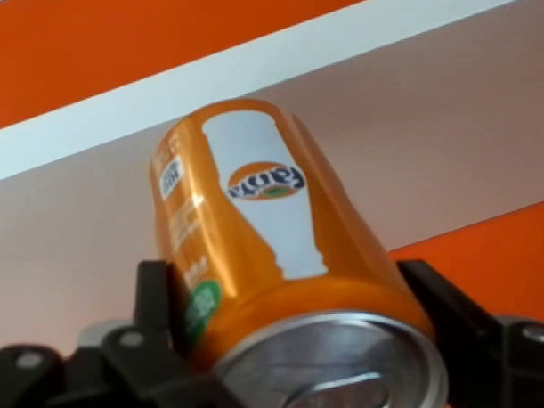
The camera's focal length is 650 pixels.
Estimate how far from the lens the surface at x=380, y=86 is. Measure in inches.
11 inches

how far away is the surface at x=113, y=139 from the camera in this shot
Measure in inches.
10 inches

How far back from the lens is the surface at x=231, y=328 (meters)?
0.13 meters

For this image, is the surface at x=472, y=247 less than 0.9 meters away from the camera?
yep

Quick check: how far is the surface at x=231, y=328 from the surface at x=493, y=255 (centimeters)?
34 centimeters

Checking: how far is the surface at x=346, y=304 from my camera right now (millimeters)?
132 millimeters

